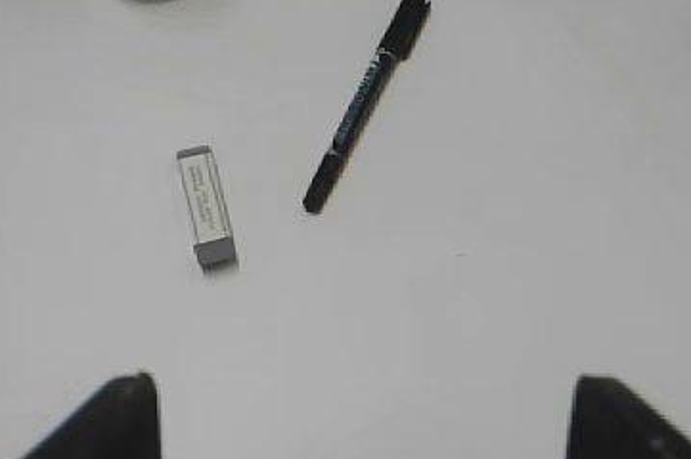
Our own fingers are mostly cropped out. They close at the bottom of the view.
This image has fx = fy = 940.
Does the black pen at (401, 35) lie on the left-hand or right-hand side of the gripper?
Right
How much more must the gripper move forward for its fingers to be level with the black pen at (401, 35)?
About 32.9 centimeters
The eraser at (196, 163): still ahead of the fingertips after they advance 11 centimeters in the direction they face? Yes or no?
Yes
How much do the fingers need to go left or right to get in line with the eraser at (196, 163)?
Left by 6.7 centimeters
